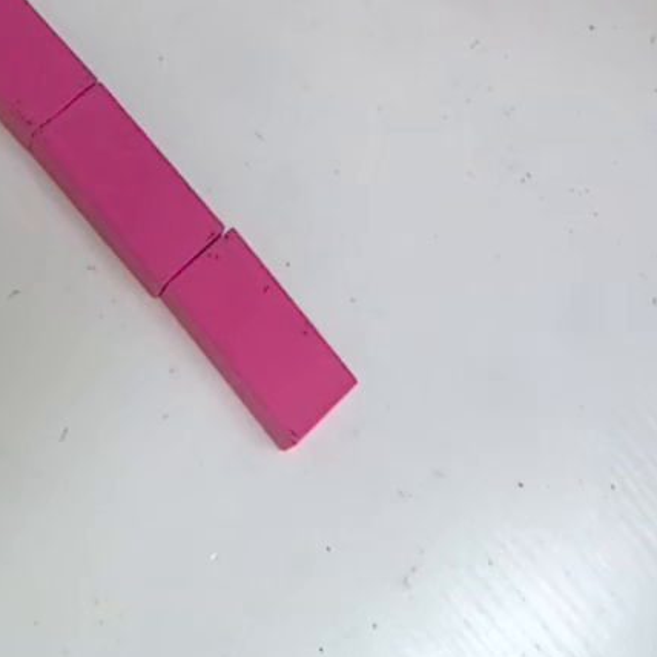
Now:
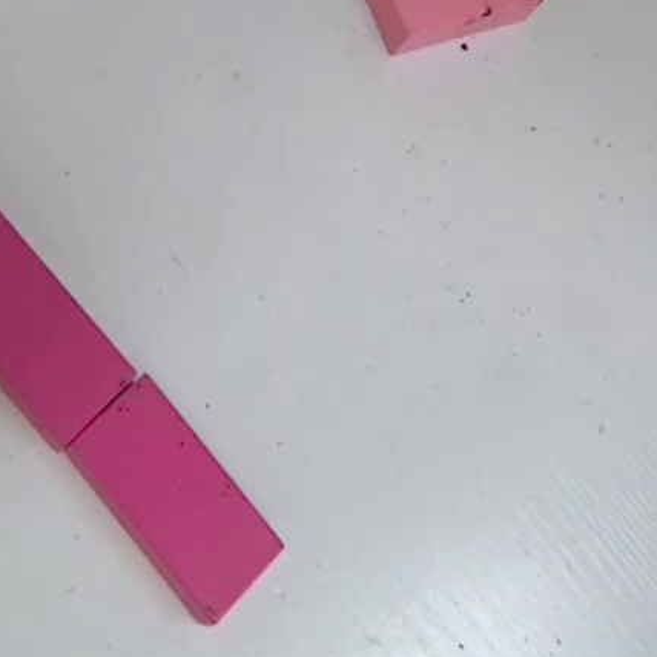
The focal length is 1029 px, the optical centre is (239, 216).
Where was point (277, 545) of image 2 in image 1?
[350, 382]
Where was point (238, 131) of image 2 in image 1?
[315, 24]
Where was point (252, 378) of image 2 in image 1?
[328, 241]
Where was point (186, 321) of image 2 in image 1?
[269, 189]
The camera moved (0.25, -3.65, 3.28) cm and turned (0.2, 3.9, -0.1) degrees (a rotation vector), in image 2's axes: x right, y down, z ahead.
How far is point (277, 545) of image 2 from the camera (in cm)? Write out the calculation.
Match in image 1: (350, 382)
Lens distortion: small, but non-square pixels can throw off triangulation
Estimated depth ≈ 28.0 cm
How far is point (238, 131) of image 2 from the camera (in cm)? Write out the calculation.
Match in image 1: (315, 24)
Lens distortion: small, but non-square pixels can throw off triangulation
Estimated depth ≈ 32.9 cm
